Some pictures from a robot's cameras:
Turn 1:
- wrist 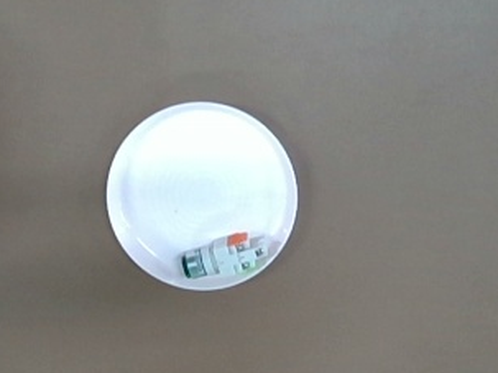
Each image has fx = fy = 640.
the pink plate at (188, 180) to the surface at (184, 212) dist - 33 mm
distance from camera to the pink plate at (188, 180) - 619 mm
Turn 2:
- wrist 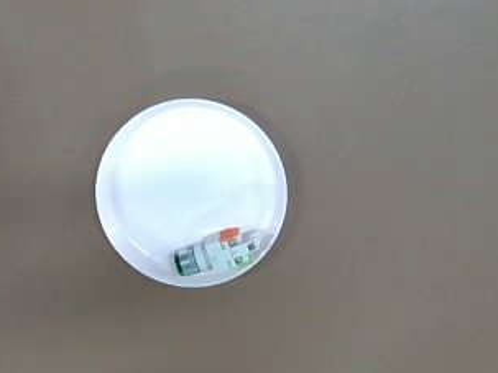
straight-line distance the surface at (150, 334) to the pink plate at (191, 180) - 169 mm
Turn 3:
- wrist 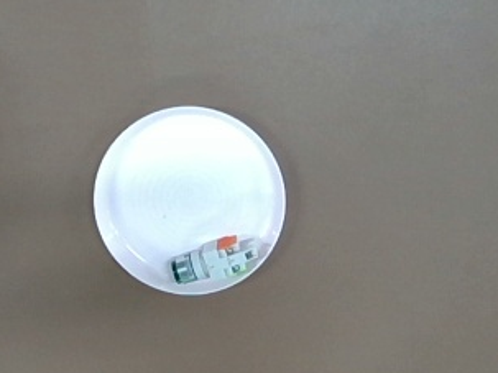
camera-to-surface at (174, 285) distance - 625 mm
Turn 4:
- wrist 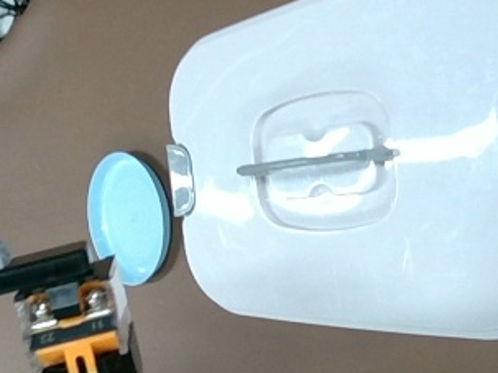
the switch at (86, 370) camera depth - 230 mm
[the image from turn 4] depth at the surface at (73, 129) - 958 mm
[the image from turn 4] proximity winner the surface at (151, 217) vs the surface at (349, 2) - the surface at (349, 2)
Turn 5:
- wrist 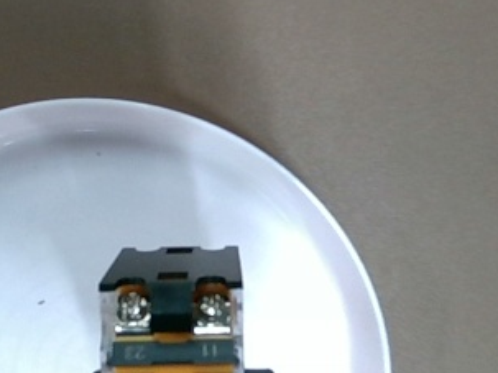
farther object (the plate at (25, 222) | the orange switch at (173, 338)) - the plate
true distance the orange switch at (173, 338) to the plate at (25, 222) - 91 mm
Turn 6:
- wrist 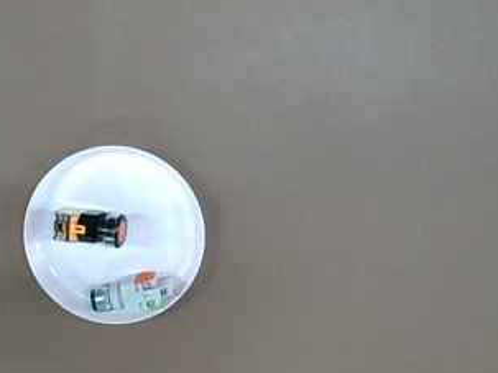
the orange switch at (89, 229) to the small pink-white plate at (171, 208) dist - 86 mm
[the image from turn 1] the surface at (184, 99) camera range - 613 mm
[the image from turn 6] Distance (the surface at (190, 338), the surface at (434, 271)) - 268 mm
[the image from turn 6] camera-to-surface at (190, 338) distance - 676 mm
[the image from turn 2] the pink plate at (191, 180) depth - 617 mm
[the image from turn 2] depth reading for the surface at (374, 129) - 616 mm
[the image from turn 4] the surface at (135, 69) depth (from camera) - 834 mm
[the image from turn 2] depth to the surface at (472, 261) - 640 mm
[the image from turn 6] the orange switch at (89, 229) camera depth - 616 mm
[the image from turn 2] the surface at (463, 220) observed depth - 633 mm
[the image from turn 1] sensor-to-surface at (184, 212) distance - 625 mm
